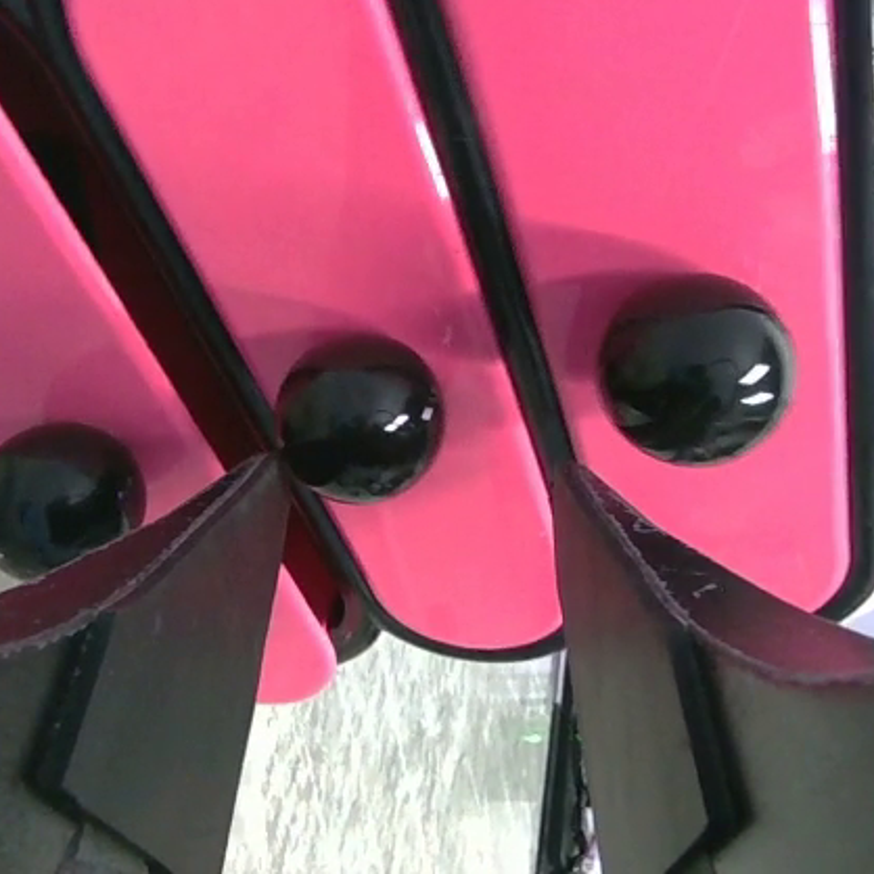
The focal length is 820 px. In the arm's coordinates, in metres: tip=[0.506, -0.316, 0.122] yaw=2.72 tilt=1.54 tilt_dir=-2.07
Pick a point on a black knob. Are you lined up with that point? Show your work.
Black knob: at (61, 492)
Going straight down, the gripper lands at: (418, 474)
Offset right in the image ≈ -0.025 m
Offset up in the image ≈ -0.006 m
Image right, in the arm's axes = (cos(yaw), sin(yaw)) = (cos(2.72), sin(2.72)) = (-0.912, 0.409)
Image up, in the arm's axes = (-sin(yaw), cos(yaw)) = (-0.409, -0.912)
Move = offset right * image right + offset up * image up = -0.025 * (-0.912, 0.409) + (-0.006) * (-0.409, -0.912) = (0.025, -0.005) m
Target = tip + move = (0.506, -0.316) + (0.025, -0.005) = (0.531, -0.321) m
Length of the move = sqrt(0.025^2 + (-0.005)^2) = 0.025 m
Lined up (within 0.02 m)? 0.025 >= 0.02, so no
